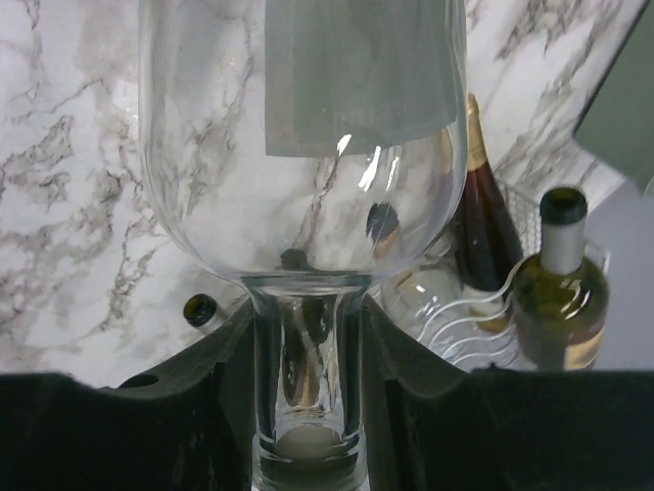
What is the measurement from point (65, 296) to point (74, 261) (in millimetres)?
38

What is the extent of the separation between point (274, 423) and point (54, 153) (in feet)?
0.85

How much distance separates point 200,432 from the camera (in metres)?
0.07

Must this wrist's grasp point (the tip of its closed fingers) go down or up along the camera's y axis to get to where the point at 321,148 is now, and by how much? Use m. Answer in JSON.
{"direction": "up", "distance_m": 0.041}

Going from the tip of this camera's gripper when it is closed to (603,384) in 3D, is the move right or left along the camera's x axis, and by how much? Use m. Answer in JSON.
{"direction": "right", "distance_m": 0.029}

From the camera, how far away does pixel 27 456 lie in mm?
35

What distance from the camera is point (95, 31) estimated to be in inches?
9.33

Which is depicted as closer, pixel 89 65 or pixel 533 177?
pixel 89 65

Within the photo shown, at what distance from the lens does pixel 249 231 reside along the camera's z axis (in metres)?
0.09

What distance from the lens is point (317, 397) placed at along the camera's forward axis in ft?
0.37

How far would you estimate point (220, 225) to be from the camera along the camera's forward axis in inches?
3.70

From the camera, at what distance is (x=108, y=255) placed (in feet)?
1.08

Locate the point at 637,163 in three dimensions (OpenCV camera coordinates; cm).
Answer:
(29.7, -8.2, 38.2)

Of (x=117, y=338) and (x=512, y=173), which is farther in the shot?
(x=512, y=173)

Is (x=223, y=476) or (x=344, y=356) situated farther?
(x=344, y=356)

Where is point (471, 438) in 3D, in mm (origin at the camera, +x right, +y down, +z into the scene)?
(13, 17, 35)

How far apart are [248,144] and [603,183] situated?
602 millimetres

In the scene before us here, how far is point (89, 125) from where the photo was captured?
266 millimetres

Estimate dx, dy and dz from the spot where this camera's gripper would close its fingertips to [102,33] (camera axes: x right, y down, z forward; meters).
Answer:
(-0.132, -0.149, 0.090)

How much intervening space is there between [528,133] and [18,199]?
1.527ft

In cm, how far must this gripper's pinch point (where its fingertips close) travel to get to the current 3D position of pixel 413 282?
32.3

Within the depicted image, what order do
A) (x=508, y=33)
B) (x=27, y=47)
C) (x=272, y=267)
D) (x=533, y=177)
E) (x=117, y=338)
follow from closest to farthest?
(x=272, y=267) < (x=27, y=47) < (x=508, y=33) < (x=117, y=338) < (x=533, y=177)

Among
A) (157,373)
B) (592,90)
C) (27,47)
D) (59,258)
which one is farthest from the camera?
(592,90)

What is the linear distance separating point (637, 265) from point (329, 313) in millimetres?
581

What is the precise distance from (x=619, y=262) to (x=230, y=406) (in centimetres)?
61.8

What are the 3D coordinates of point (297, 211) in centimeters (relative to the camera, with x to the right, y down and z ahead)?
(-0.7, -0.8, 9.1)

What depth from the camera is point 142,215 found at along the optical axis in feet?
1.05
